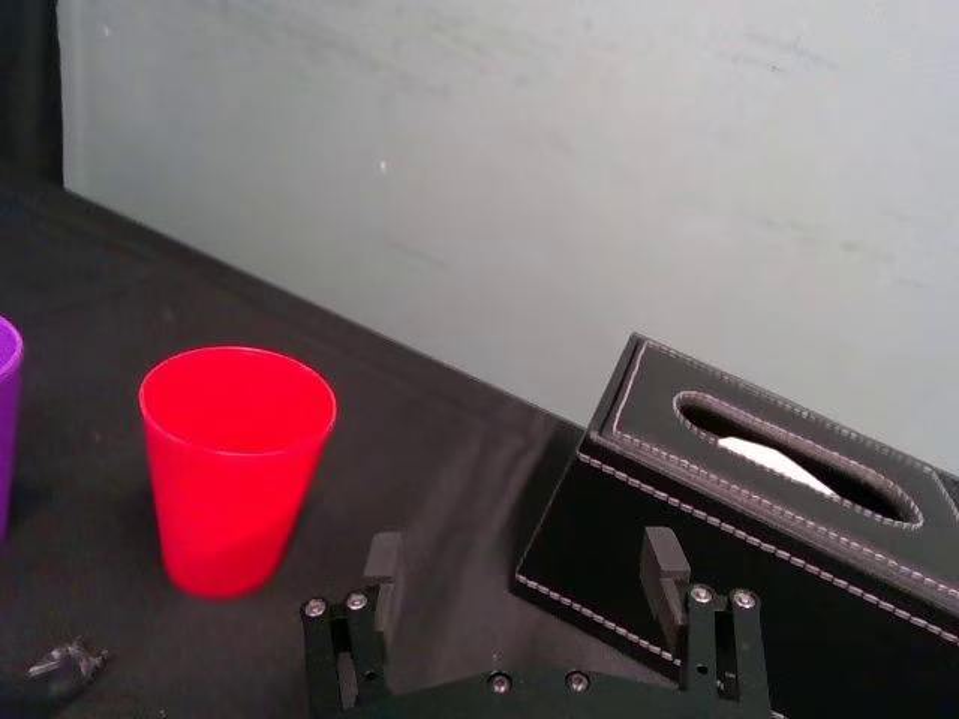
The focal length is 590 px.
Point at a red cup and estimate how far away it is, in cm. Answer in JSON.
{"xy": [239, 468], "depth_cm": 18.2}
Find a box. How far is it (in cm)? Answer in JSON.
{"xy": [751, 517], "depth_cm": 21.7}
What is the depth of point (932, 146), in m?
0.530
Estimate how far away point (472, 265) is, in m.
0.708
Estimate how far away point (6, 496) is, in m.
0.211
